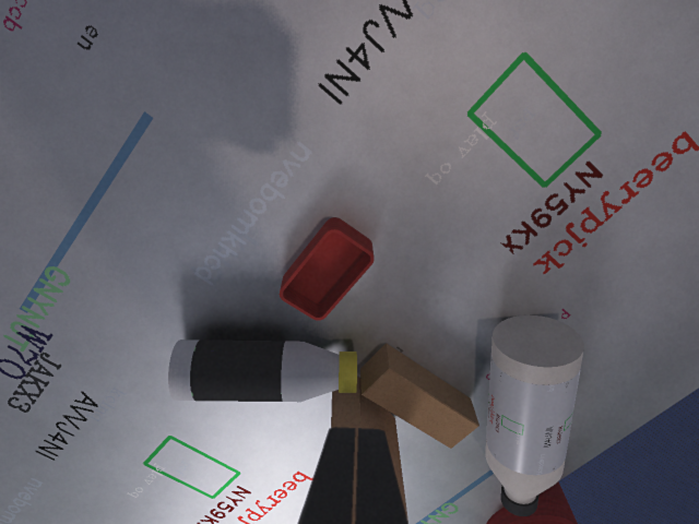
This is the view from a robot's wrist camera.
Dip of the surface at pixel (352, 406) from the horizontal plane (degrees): 90
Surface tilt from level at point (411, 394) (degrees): 0
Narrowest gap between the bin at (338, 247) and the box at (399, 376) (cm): 5.9
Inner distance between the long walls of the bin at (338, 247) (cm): 3.3
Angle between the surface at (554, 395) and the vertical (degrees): 83
